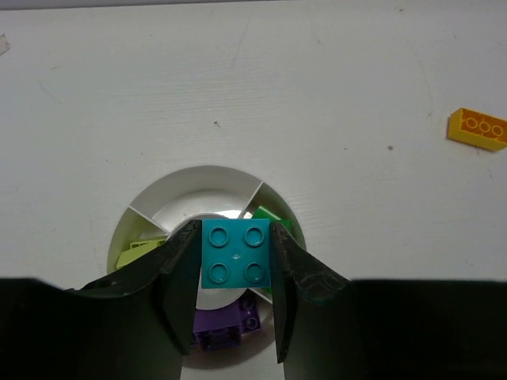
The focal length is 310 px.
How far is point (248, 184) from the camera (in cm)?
25.4
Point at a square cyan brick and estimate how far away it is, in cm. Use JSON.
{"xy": [234, 243], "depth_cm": 14.3}
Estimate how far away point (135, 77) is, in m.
0.360
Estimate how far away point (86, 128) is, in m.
0.340
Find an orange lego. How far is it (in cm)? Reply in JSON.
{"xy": [479, 130], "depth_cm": 36.1}
